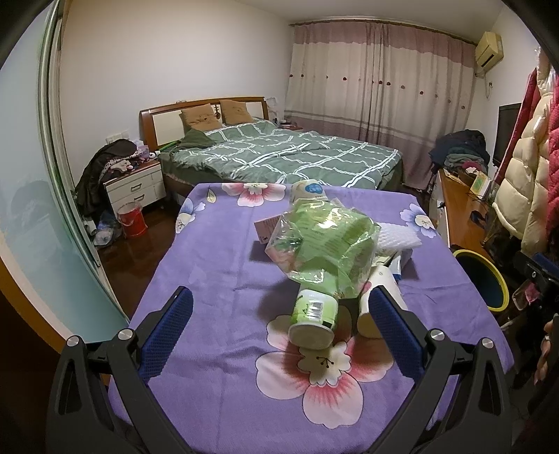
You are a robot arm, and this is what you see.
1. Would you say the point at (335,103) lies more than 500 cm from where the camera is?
No
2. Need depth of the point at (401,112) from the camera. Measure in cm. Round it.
Depth: 232 cm.
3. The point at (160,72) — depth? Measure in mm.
1591 mm.
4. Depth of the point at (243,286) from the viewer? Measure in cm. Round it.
Close to 32 cm.
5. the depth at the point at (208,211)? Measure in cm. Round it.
About 49 cm from the camera.
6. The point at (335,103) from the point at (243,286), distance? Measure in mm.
Estimated: 3399 mm.
